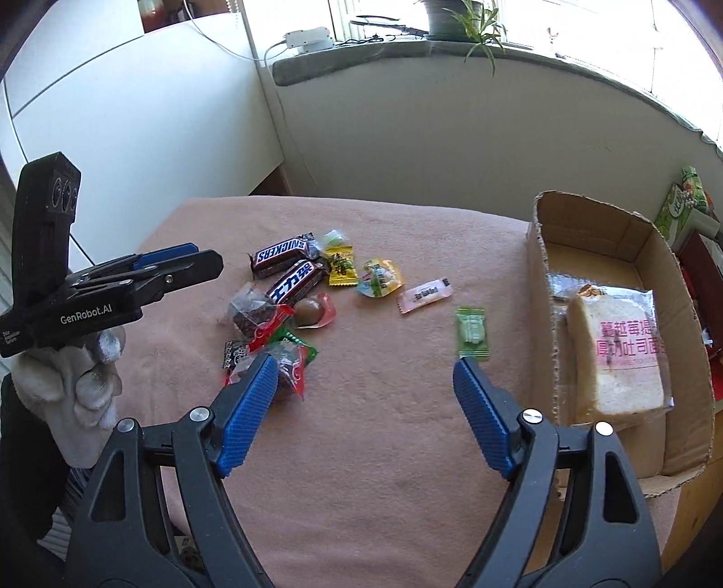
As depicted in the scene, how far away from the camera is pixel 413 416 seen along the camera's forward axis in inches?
7.03

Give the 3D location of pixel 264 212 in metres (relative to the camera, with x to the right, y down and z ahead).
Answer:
(-0.141, -0.104, 0.371)

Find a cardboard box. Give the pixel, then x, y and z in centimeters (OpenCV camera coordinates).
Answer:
[538,290], at (13.8, 0.3, 18.9)

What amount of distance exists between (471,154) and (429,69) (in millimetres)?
234

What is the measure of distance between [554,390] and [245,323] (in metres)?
0.227

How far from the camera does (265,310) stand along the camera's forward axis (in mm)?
223

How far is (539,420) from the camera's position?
0.215 feet

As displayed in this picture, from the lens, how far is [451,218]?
30.1 centimetres

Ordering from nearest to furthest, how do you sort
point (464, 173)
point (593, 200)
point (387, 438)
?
point (387, 438)
point (593, 200)
point (464, 173)

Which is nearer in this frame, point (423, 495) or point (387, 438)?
point (423, 495)

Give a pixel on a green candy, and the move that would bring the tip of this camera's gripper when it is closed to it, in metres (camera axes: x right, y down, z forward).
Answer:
(472, 333), offset (0.086, 0.001, 0.077)

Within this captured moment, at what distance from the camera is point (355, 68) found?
1.682ft

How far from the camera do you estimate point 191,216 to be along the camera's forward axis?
0.417 meters

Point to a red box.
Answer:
(696, 253)

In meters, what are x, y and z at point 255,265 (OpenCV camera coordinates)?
(-0.112, -0.021, 0.277)

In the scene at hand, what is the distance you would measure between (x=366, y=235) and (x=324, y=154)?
21.49 inches

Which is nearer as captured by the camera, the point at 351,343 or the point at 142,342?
the point at 351,343

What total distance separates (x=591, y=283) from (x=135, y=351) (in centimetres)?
50.9

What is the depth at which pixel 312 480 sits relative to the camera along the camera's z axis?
0.157 metres

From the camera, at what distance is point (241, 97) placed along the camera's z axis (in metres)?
0.558
